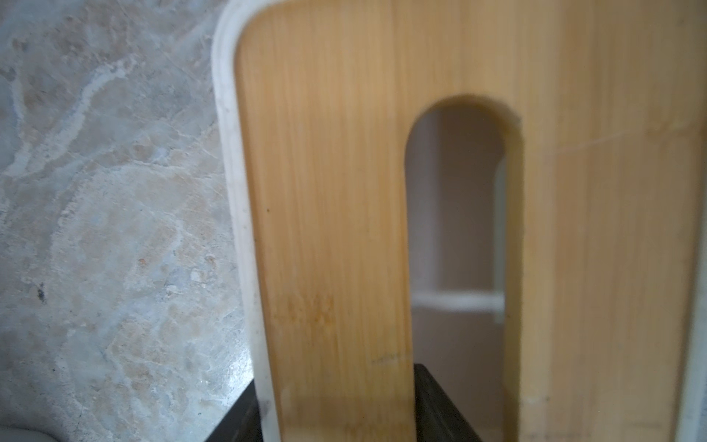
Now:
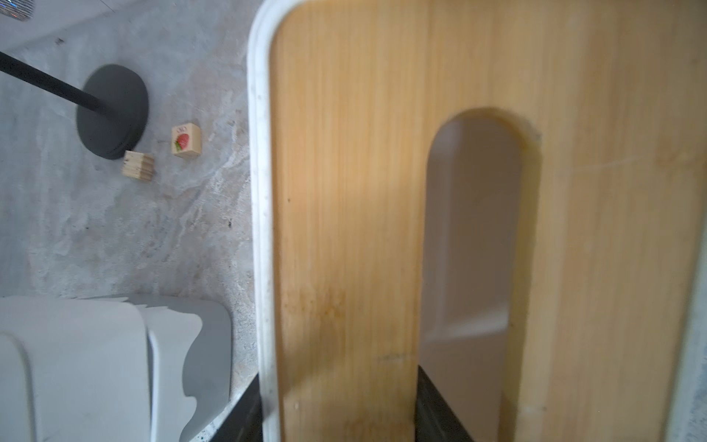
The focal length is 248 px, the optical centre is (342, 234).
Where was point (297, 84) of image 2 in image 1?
moved
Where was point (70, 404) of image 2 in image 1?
out of view
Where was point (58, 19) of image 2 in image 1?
out of view
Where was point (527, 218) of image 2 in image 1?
moved
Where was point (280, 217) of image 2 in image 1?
moved
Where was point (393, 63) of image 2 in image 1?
moved
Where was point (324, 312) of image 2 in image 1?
moved
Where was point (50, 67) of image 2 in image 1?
out of view
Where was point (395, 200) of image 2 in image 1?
moved
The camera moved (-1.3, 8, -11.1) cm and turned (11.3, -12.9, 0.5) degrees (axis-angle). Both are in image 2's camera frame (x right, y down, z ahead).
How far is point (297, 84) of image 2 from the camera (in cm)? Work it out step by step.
Match in image 1: it moved, so can't triangulate
Estimated depth ~ 6.7 cm
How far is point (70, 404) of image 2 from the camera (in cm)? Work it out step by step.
Match in image 1: out of view, so can't triangulate
Estimated depth ~ 14.4 cm
